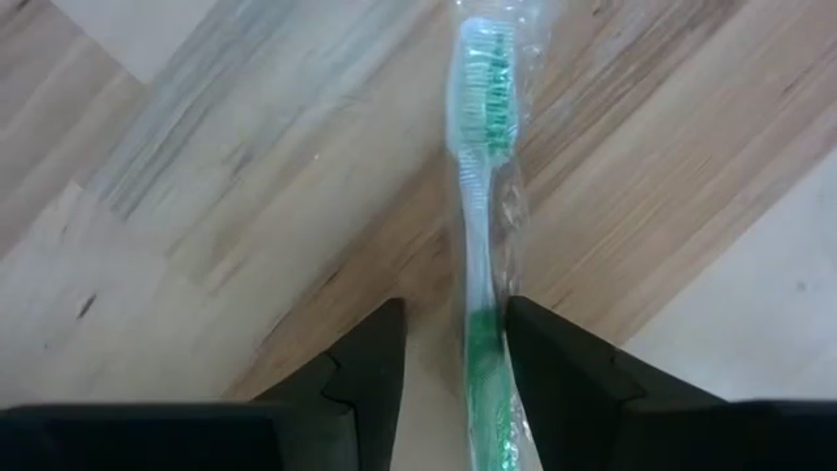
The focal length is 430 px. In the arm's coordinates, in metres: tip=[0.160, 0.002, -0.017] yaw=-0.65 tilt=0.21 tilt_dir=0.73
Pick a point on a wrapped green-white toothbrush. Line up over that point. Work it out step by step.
Wrapped green-white toothbrush: at (483, 196)
Spot straight below the gripper: (460, 312)
Offset right in the image ≈ 0.005 m
Offset up in the image ≈ 0.030 m
Image right, in the arm's axes = (cos(yaw), sin(yaw)) = (cos(-0.65), sin(-0.65)) = (0.796, -0.605)
Image up, in the arm's axes = (-sin(yaw), cos(yaw)) = (0.605, 0.796)
Move = offset right × image right + offset up × image up = 0.005 × (0.796, -0.605) + 0.030 × (0.605, 0.796) = (0.022, 0.021) m
Goal = tip + move = (0.160, 0.002) + (0.022, 0.021) = (0.182, 0.023) m
Length of the move = √(0.022² + 0.021²) = 0.030 m
Already lined up (within 0.02 m)? 0.030 ≥ 0.02, so no
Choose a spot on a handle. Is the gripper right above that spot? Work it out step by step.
Handle: at (487, 343)
Spot straight below the gripper: (460, 312)
Offset right in the image ≈ 0.006 m
Offset up in the image ≈ -0.008 m
Image right, in the arm's axes = (cos(yaw), sin(yaw)) = (cos(-0.65), sin(-0.65)) = (0.796, -0.605)
Image up, in the arm's axes = (-sin(yaw), cos(yaw)) = (0.605, 0.796)
Move = offset right × image right + offset up × image up = 0.006 × (0.796, -0.605) + (-0.008) × (0.605, 0.796) = (0.000, -0.010) m
Goal = tip + move = (0.160, 0.002) + (0.000, -0.010) = (0.160, -0.008) m
Length of the move = √(0.000² + (-0.010)²) = 0.010 m
Lined up (within 0.02 m)? 0.010 < 0.02, so yes
